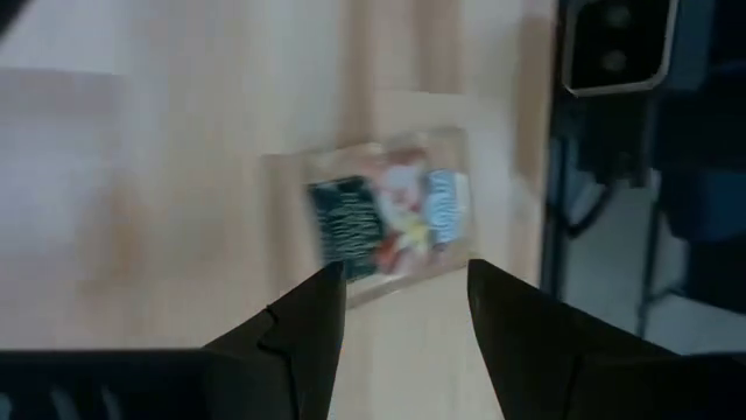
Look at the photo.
gap fingertips the pale sachet at pixel (387, 218): 58 mm
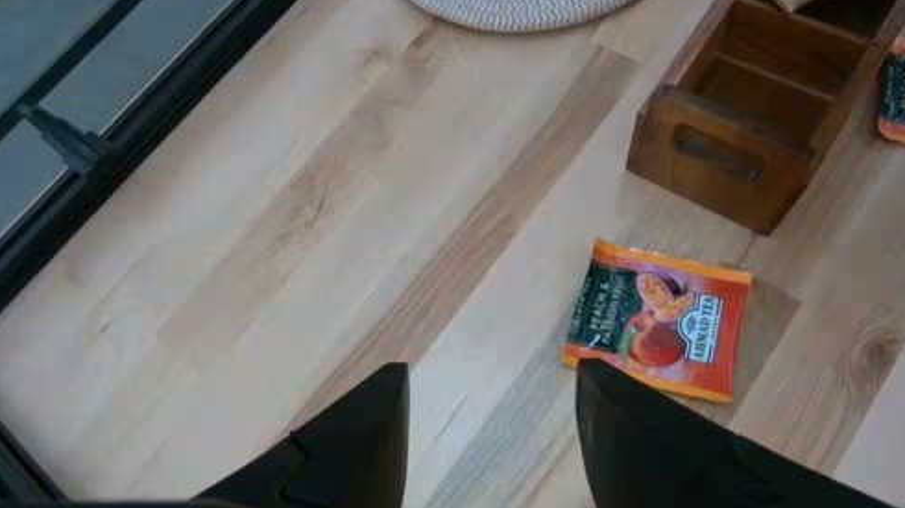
gap fingertips the red-orange tea sachet: 191 mm
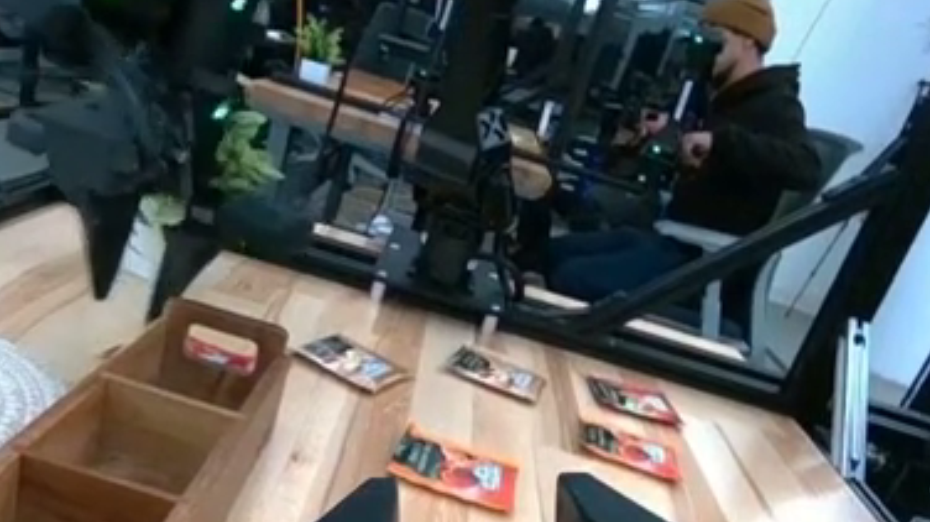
gap fingertips the tray at pixel (87, 481): 242 mm
